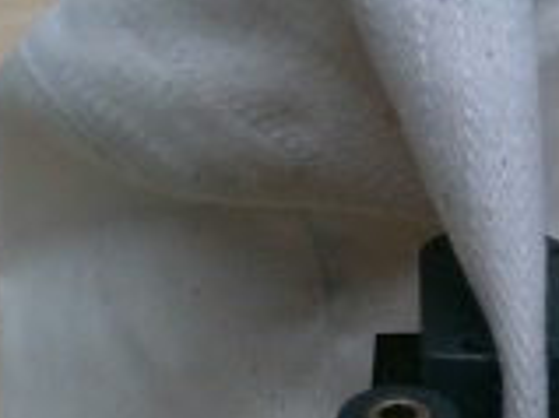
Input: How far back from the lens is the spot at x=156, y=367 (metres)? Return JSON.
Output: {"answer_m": 0.153}
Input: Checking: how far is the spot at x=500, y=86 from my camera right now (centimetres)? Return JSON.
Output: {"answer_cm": 8.5}
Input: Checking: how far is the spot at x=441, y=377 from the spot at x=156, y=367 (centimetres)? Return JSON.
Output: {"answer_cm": 8.5}
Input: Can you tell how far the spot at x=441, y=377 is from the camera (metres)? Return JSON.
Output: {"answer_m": 0.079}
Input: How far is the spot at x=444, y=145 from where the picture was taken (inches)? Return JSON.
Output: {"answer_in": 3.3}
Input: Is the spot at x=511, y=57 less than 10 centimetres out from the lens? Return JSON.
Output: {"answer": true}
